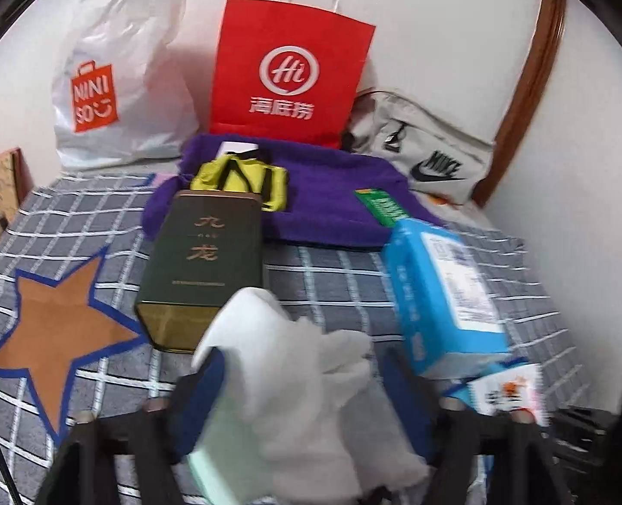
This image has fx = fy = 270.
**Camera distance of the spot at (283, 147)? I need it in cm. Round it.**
about 40 cm

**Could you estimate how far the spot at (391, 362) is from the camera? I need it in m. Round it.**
about 0.09 m

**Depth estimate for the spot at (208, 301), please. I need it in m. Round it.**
about 0.13 m

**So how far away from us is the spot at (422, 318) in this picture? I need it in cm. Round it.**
about 20 cm

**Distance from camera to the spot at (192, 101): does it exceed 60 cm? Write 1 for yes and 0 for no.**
0

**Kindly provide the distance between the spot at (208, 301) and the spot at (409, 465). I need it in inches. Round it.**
about 7 in

